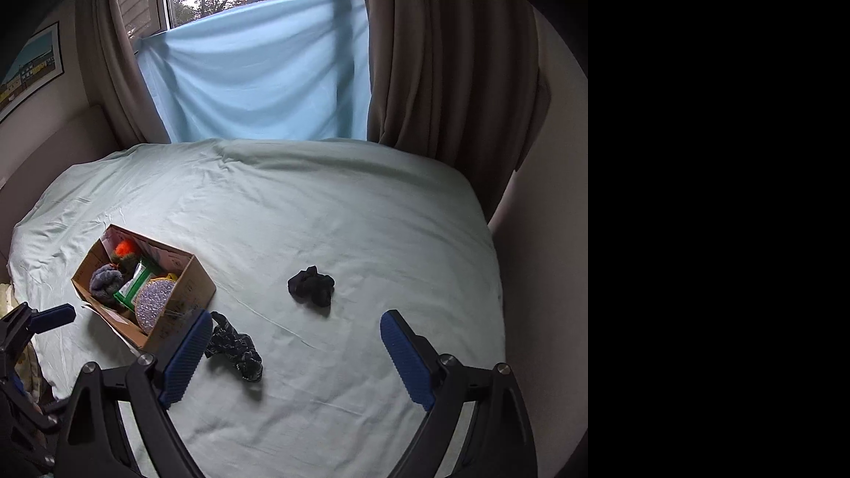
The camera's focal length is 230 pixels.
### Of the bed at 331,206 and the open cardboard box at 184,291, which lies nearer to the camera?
the open cardboard box

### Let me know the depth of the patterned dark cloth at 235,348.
11.0 in

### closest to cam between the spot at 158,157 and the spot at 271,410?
the spot at 271,410

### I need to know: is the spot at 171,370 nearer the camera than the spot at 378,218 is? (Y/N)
Y

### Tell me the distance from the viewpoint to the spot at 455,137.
20.2 in

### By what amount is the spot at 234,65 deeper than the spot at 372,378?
17.3 in

